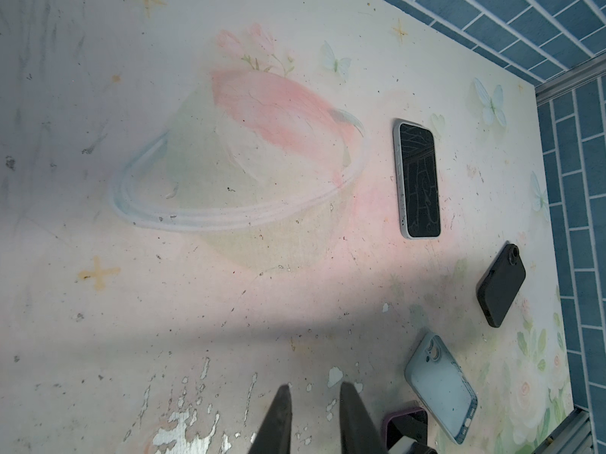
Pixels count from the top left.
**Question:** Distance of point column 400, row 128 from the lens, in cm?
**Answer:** 35.8 centimetres.

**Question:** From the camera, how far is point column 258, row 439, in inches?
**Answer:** 2.5 inches.

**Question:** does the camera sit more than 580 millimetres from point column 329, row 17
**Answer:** No.

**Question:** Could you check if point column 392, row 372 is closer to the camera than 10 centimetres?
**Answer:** No.

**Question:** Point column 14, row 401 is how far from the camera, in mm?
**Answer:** 162 millimetres.

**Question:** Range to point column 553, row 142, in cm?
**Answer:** 63.2 centimetres.

